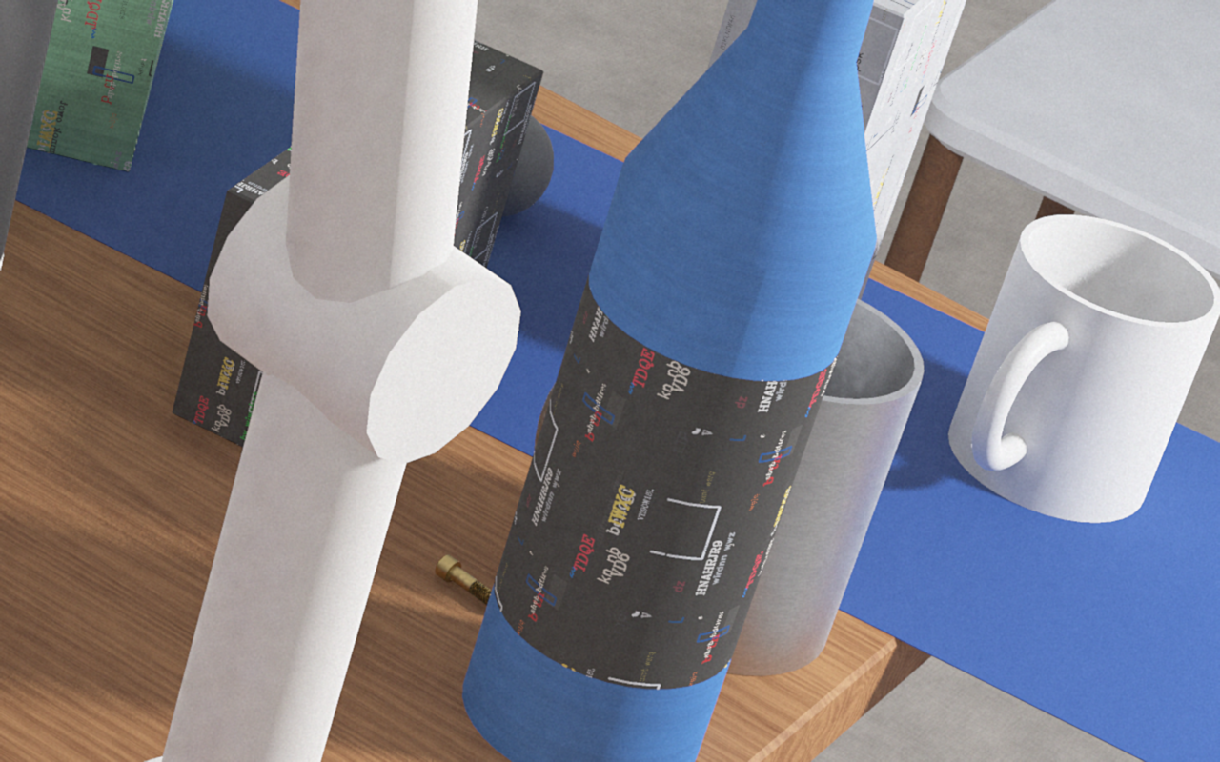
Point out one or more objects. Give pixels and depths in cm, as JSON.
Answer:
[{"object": "mug", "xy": [1083, 368], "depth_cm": 131.5}]

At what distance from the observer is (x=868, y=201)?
1.06m

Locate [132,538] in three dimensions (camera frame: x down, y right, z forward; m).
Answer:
(0.050, -0.150, 1.177)

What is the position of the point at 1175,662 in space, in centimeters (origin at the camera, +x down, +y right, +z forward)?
(9.6, 19.4, 128.2)

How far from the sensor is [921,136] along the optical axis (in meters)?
3.64

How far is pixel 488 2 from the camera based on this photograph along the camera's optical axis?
3.64 m

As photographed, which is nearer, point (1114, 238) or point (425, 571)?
point (425, 571)

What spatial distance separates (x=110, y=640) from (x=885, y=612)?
0.28 metres

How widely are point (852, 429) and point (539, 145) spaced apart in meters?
0.28

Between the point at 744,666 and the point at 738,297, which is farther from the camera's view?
the point at 744,666

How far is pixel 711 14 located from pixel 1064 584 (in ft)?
8.17

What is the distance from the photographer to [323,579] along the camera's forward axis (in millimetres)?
948

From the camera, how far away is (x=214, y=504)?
1.21 meters

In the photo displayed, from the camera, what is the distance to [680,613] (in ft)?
3.60

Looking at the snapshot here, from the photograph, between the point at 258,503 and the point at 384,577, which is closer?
the point at 258,503

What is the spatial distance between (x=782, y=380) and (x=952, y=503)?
0.28 meters

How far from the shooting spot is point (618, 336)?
1.06 meters

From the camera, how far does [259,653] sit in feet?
3.14
